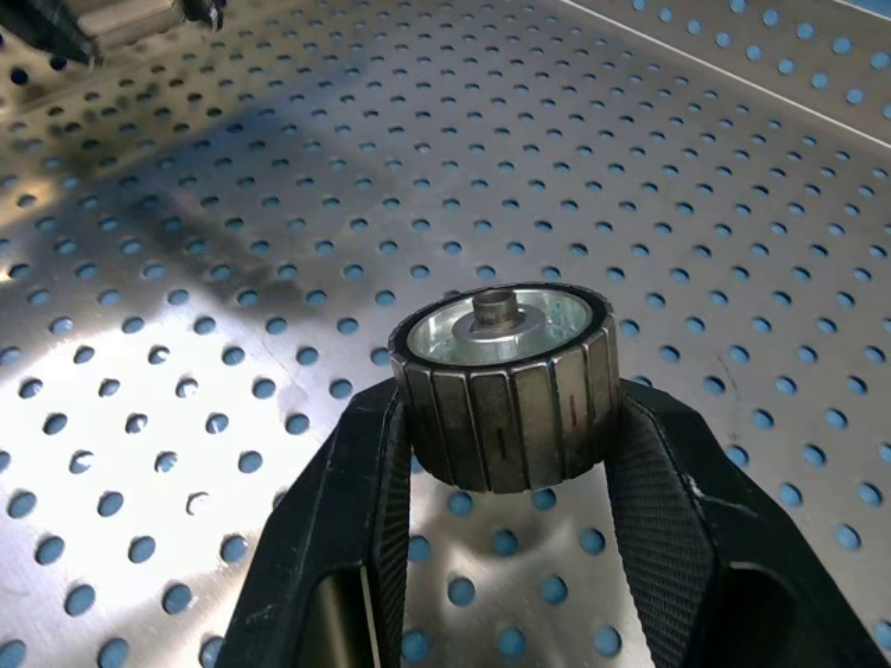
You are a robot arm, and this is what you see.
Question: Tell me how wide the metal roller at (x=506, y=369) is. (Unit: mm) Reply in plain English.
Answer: Width-wise, the metal roller at (x=506, y=369) comes in at 33 mm.

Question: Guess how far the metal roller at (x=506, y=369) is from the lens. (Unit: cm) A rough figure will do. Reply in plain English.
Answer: The metal roller at (x=506, y=369) lies at roughly 8 cm from the camera.

